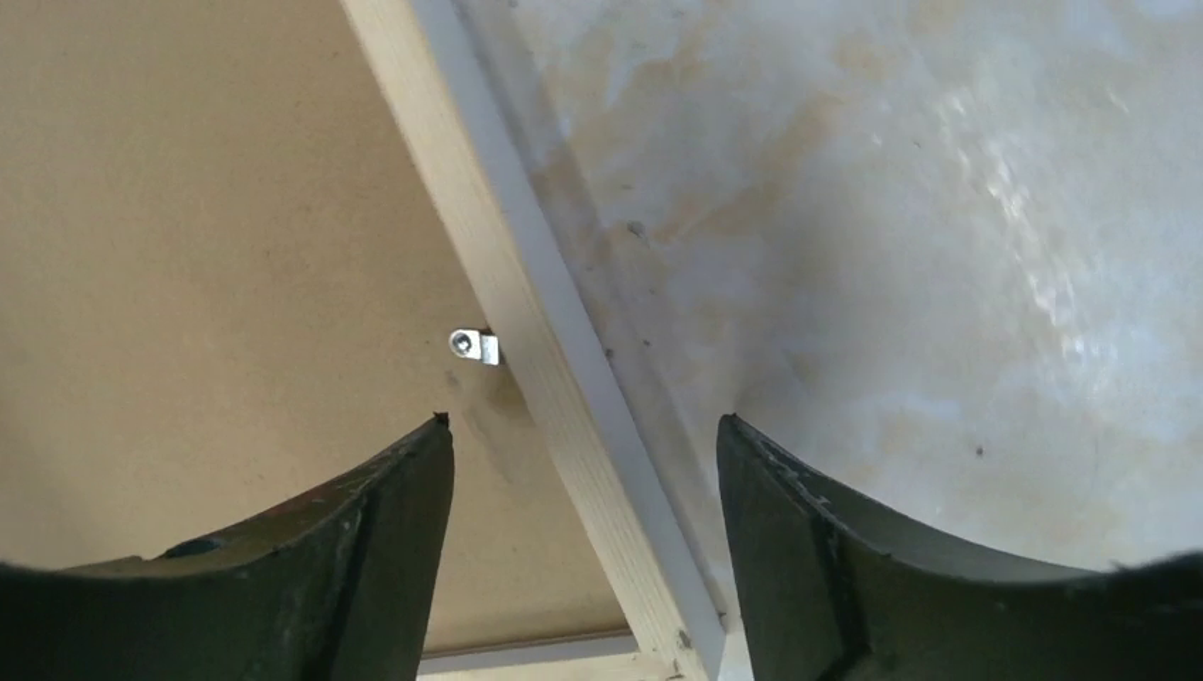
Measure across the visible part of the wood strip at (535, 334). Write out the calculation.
True size ≈ 2.1 cm
Endpoints: (504, 349), (585, 313)
Size in pixels = √((585 − 504)² + (349 − 313)²) = 89 px
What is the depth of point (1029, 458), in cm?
13.3
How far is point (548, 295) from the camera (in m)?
0.145
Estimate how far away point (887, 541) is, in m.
0.077
